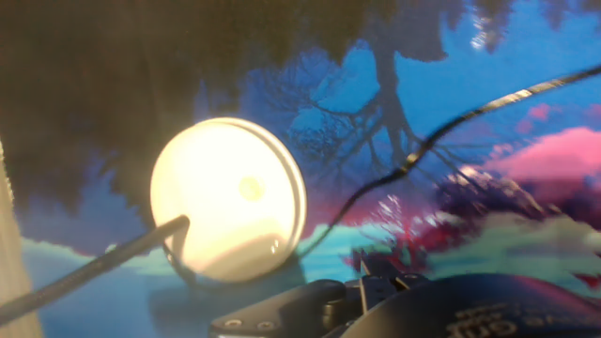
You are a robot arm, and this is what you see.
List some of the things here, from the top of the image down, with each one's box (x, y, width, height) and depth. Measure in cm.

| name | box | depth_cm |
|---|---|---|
| white round lamp base | [151, 118, 156, 165] | 34.1 |
| black cable | [0, 216, 190, 111] | 22.9 |

